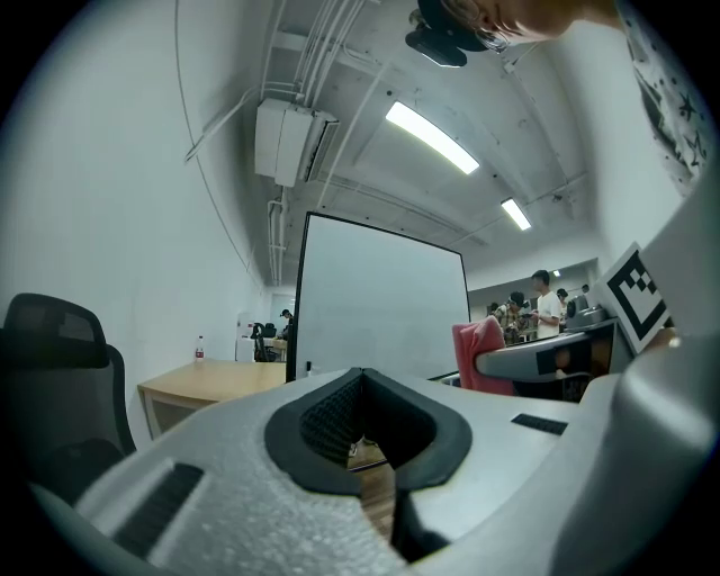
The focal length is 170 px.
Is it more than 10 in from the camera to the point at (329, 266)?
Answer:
Yes.
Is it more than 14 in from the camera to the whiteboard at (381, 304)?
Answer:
Yes.
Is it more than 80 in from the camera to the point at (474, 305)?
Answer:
Yes.
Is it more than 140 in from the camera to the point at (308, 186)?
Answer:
No.
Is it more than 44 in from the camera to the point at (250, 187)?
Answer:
Yes.
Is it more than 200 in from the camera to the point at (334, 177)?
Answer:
No.
